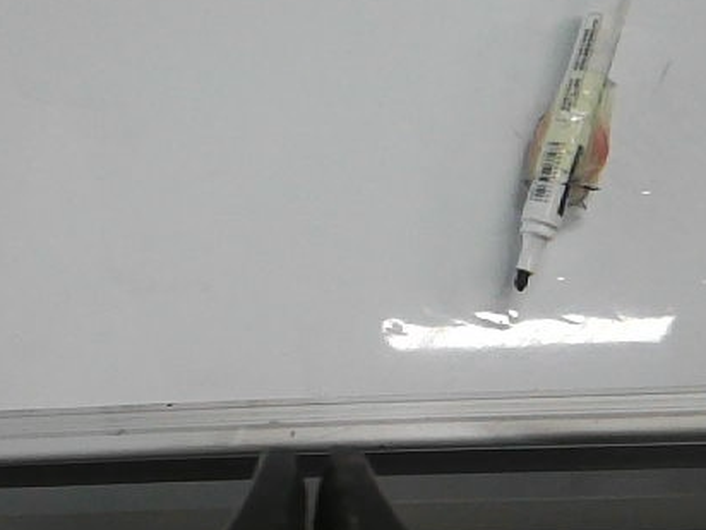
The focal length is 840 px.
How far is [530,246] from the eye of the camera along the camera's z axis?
31.6 cm

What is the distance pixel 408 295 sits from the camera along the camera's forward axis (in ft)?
1.086

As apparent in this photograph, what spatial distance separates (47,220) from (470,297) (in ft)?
0.558

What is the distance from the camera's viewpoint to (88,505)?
33.1 centimetres

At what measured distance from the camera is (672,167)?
0.343 metres

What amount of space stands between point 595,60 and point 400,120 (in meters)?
0.076

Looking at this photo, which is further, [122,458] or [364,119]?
[364,119]

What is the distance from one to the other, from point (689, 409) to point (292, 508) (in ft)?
0.878

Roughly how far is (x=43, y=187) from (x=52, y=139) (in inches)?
0.80

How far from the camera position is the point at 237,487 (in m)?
0.328

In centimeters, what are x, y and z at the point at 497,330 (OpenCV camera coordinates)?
(5.6, 2.5, 33.0)

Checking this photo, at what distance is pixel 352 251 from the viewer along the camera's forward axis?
1.094ft

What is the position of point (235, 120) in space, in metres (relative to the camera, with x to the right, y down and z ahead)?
(-0.048, -0.059, 0.342)

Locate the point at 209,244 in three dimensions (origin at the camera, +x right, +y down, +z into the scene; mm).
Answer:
(-57, -8, 332)

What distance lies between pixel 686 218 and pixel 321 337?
15.0cm

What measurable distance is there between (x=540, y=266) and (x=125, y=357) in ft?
0.542

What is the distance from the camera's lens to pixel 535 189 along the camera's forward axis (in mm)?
318

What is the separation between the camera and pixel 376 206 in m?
0.337

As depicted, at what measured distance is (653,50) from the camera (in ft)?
1.154

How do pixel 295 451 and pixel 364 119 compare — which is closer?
pixel 295 451
